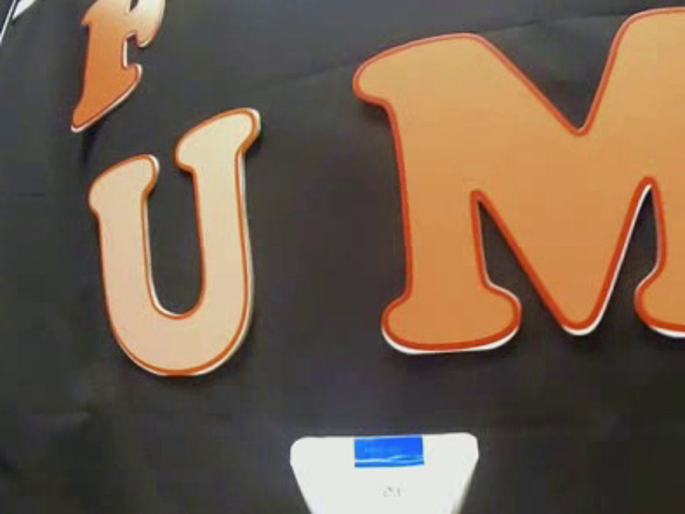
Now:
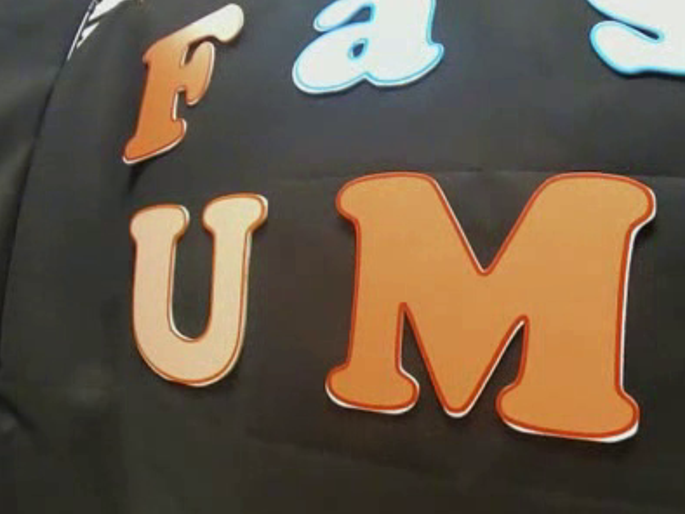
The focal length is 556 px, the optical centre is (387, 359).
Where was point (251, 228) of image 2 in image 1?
[241, 150]
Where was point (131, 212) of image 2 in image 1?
[88, 183]
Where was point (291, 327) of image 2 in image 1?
[316, 263]
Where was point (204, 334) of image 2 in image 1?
[200, 302]
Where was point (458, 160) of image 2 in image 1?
[504, 18]
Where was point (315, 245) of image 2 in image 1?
[332, 149]
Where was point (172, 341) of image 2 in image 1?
[161, 322]
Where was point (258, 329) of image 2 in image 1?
[270, 276]
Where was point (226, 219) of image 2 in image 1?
[207, 149]
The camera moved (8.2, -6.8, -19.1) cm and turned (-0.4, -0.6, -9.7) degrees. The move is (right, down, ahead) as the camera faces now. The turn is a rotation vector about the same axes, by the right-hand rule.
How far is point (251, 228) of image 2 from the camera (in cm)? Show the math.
Match in image 1: (241, 150)
Lens distortion: too large to triangulate
Depth by eye ~ 71.7 cm
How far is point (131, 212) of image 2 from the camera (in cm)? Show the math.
Match in image 1: (88, 183)
Lens distortion: too large to triangulate
Depth by eye ~ 86.0 cm
